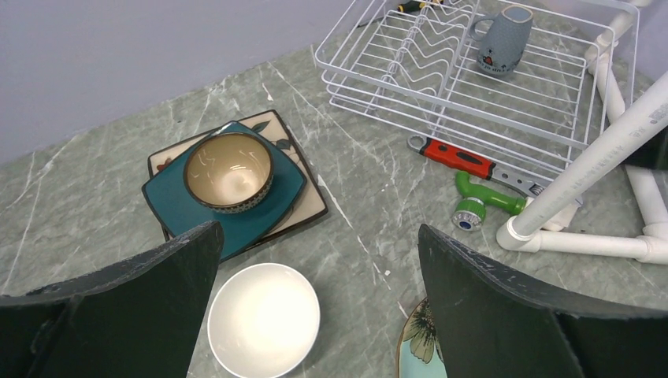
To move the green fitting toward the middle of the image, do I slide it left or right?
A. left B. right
A. left

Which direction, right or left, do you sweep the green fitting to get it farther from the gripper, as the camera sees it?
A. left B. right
B. right

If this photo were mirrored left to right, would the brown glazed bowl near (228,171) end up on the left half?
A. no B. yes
A. no

